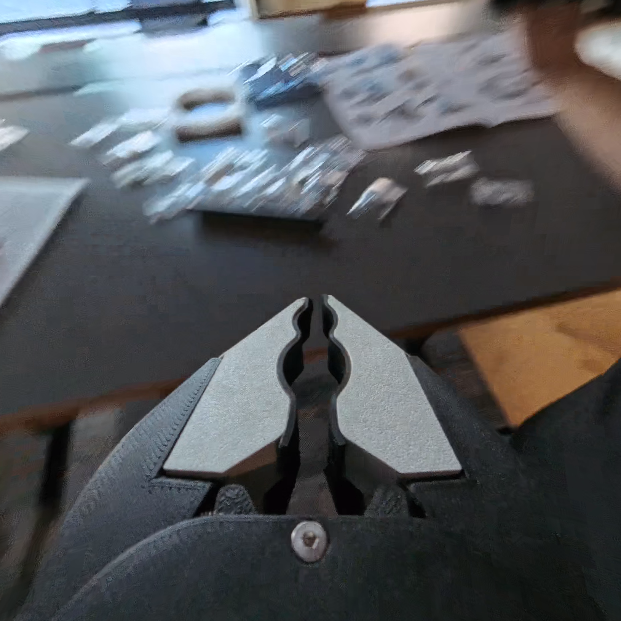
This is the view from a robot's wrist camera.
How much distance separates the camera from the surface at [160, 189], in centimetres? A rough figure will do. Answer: 41 cm
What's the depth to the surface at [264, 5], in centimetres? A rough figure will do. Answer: 243 cm
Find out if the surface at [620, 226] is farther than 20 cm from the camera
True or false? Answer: true
